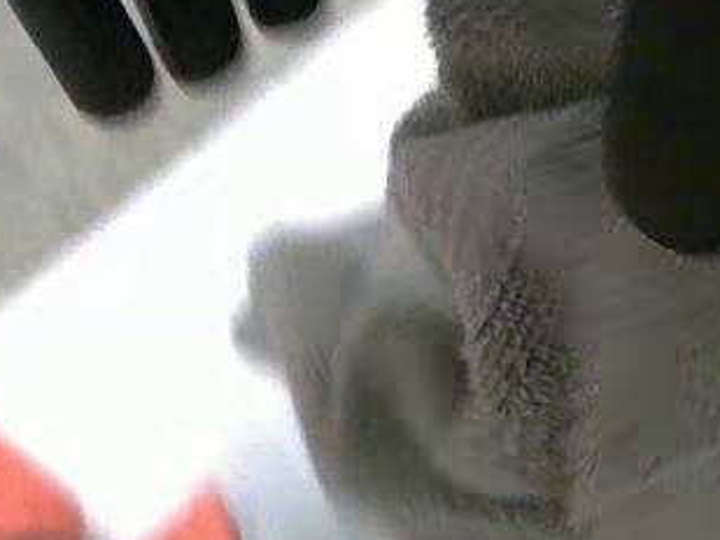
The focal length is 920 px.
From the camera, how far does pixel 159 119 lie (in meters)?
0.570

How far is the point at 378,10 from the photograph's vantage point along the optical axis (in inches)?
22.71

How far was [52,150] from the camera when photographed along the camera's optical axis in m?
0.552

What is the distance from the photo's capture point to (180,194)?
0.530 metres

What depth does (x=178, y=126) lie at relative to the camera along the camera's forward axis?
0.574m

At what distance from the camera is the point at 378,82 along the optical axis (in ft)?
1.604

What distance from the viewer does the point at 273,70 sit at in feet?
1.906

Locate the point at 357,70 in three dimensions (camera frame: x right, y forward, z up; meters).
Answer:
(-0.001, 0.521, 0.116)

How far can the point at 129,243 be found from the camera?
51.8 cm

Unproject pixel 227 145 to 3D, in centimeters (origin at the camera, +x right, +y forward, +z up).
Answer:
(-8.0, 54.9, 7.6)

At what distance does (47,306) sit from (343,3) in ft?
0.866

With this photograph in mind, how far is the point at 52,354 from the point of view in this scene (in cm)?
45.9

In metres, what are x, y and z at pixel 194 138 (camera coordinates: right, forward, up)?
(-0.105, 0.578, 0.084)
